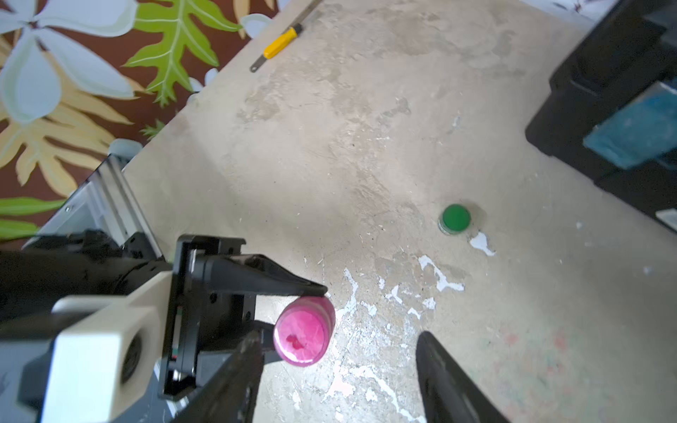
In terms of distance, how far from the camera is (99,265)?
0.562 feet

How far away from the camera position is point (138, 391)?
102 millimetres

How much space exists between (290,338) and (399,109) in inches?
14.01

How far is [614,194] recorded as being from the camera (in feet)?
0.92

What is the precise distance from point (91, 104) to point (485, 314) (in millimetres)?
717

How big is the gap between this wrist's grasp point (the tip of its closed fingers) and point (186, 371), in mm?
122

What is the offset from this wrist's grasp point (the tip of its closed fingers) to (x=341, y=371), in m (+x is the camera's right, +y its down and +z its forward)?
(0.005, 0.144, 0.214)

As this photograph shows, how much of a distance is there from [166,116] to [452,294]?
657 mm

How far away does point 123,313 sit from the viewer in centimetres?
10.3

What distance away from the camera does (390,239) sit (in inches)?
13.21

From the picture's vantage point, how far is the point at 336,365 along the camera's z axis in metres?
0.31

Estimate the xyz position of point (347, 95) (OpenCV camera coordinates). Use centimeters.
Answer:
(1.9, -18.8, 41.3)

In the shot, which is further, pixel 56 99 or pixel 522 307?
pixel 56 99

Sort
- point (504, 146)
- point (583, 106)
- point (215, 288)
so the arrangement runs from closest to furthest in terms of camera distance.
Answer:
point (215, 288), point (583, 106), point (504, 146)

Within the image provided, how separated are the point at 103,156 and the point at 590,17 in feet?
3.01

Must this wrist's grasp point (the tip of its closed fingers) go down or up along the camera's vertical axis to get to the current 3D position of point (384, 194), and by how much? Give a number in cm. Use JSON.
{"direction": "up", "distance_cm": 7.4}

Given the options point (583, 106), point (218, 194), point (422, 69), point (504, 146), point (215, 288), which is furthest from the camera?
point (218, 194)

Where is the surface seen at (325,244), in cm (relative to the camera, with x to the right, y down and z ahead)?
(-1.7, 4.7, 35.6)

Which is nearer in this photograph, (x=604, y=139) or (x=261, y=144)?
(x=604, y=139)

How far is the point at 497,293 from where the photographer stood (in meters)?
0.29

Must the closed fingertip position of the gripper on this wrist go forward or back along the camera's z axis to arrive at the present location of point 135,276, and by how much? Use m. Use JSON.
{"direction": "forward", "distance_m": 0.089}

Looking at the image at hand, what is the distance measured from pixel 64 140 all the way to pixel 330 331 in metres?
0.62

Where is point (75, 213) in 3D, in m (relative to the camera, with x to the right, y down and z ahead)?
(-0.545, 0.005, 0.493)

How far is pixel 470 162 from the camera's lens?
0.34m

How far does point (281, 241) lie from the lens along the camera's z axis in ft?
1.23

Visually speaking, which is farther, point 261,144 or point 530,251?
point 261,144

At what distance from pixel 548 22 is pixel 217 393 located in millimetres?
565
